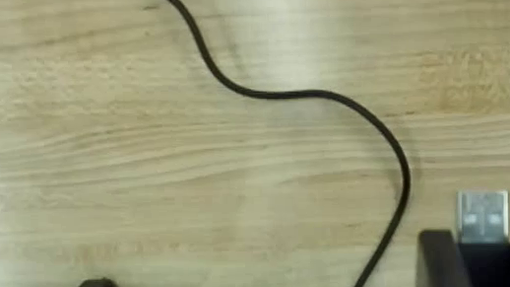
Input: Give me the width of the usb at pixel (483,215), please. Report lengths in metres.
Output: It measures about 0.012 metres.
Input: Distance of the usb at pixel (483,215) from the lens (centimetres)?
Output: About 17.1 centimetres from the camera.
